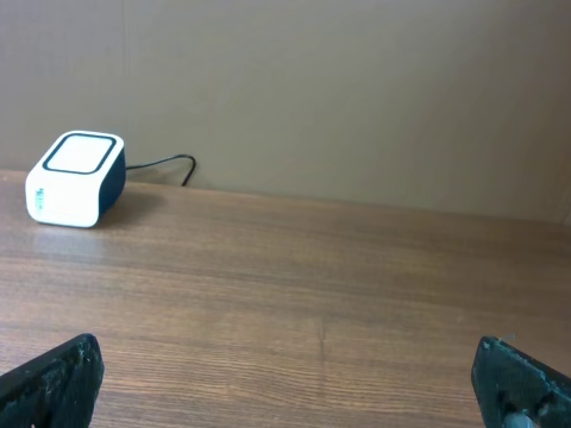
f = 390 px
In camera coordinates, point (121, 378) has a depth of 29.6 centimeters.
The camera sees point (490, 144) at a depth of 60.4 centimeters.
Measured from the camera, point (156, 367) is 30.9 centimeters away.
Seen from the camera, point (144, 396) lies at a depth of 28.5 centimeters.
The range from the camera to point (27, 136) is 60.0 centimeters.
The estimated distance from point (31, 140) to point (144, 396) is 50.2 centimeters.
